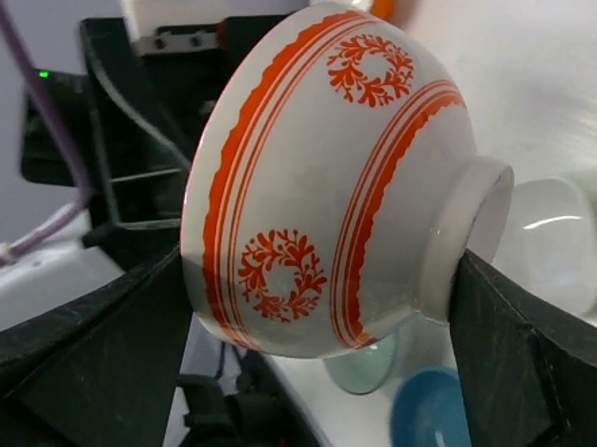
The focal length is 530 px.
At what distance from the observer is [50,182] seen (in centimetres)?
35.1

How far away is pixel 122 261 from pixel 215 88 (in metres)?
0.156

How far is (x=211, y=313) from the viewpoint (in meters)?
0.142

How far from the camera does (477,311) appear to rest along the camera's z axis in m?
0.113

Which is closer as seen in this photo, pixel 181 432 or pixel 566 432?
pixel 566 432

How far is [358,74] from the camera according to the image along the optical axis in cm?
12.8

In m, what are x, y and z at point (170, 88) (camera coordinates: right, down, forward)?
(-0.068, -0.073, 0.288)

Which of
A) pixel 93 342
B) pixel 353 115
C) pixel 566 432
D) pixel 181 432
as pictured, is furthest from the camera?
pixel 181 432

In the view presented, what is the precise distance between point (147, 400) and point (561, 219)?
35.9 cm

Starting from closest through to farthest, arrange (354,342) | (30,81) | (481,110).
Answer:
1. (354,342)
2. (30,81)
3. (481,110)

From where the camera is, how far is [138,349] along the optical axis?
11.1 centimetres

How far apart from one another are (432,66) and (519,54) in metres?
0.344

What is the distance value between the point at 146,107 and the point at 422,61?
0.140 metres

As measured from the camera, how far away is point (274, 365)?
709mm

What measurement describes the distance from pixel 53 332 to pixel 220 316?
0.056m

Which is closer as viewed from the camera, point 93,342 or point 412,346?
point 93,342

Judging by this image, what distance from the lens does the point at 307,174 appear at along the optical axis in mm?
122

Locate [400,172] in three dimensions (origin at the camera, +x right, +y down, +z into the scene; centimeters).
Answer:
(2.5, -1.3, 12.8)

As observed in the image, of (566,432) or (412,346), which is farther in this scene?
(412,346)

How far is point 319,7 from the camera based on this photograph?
143 millimetres

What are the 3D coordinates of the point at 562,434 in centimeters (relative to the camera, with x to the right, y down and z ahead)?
(3.5, 2.8, 7.0)

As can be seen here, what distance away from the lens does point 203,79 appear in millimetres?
297

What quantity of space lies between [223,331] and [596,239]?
1.040 ft
